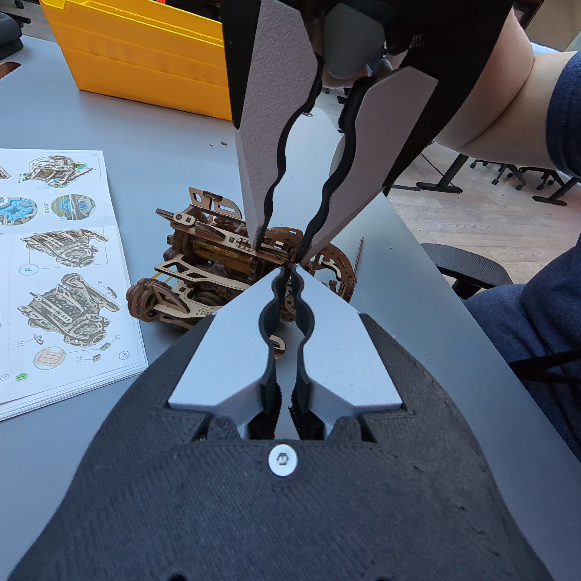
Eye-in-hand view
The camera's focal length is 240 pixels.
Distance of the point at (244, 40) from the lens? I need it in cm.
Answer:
8.6 cm
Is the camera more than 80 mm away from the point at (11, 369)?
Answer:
yes
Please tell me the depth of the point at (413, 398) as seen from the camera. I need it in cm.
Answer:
6.6 cm
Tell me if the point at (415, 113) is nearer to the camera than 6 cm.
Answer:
no
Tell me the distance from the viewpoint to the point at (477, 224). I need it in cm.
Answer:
215.9 cm
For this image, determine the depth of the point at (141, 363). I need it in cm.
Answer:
17.0 cm
